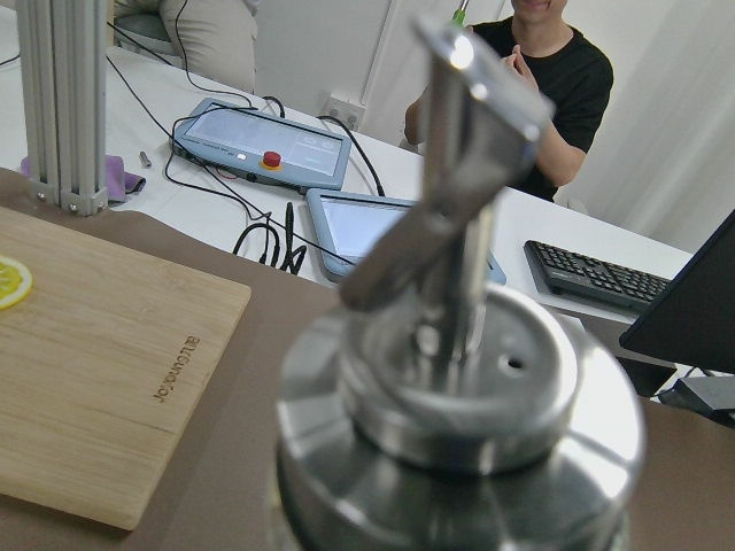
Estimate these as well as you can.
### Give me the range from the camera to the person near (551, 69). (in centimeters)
134.7cm

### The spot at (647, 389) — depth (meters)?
0.732m

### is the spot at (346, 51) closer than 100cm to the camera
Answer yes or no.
No

